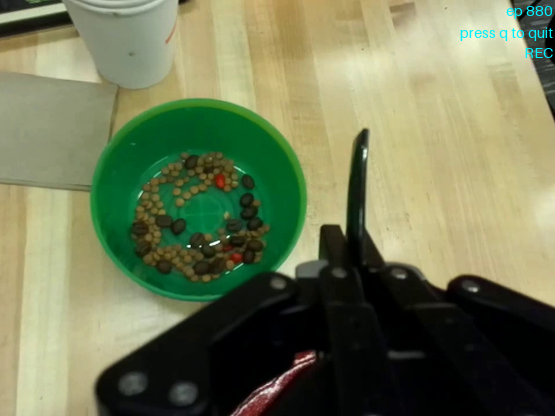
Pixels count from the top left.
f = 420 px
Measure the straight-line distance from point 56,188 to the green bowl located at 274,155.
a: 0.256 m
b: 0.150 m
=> b
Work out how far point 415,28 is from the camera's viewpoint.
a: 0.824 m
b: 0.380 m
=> b
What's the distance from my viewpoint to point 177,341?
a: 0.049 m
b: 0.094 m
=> b
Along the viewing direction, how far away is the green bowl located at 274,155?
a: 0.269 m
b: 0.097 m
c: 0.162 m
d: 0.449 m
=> a
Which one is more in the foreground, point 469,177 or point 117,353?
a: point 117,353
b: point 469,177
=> a
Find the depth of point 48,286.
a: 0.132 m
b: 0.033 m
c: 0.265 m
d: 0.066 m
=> c
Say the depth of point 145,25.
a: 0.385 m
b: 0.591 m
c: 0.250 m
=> c
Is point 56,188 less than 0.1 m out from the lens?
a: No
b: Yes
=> a
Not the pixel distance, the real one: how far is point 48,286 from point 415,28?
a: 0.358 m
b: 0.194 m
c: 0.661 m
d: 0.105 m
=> a
